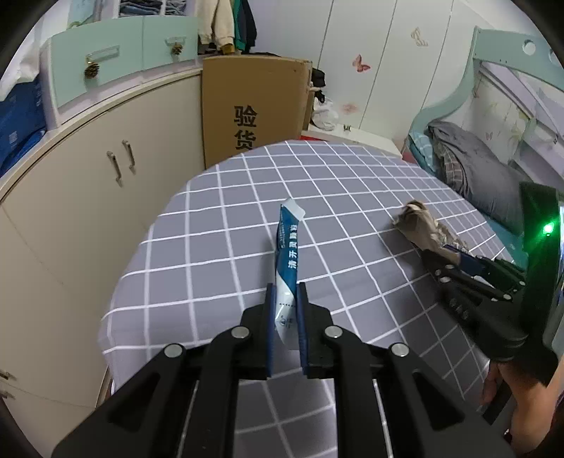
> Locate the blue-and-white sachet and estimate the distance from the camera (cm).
<287, 261>, 13 cm
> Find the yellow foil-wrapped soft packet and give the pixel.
Not in the image
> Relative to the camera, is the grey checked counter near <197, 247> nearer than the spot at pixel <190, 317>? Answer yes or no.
No
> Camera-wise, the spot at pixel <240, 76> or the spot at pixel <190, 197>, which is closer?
The spot at pixel <190, 197>
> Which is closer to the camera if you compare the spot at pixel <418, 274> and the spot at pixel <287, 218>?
The spot at pixel <287, 218>
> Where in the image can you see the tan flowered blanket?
No tan flowered blanket in view
